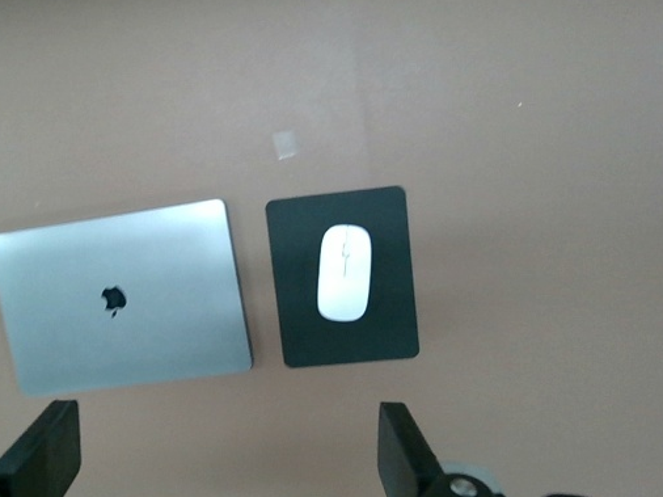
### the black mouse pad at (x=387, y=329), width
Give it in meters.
My estimate is 0.163m.

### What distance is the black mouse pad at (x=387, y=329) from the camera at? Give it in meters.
I'd estimate 0.604m.

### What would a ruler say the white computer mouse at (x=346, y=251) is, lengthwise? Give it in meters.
Around 0.112m, longest side.

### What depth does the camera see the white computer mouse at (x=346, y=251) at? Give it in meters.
The white computer mouse at (x=346, y=251) sits about 0.576m away.

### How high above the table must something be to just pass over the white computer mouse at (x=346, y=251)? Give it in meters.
It reaches 0.022m.

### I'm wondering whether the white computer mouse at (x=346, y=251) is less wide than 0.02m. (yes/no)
No

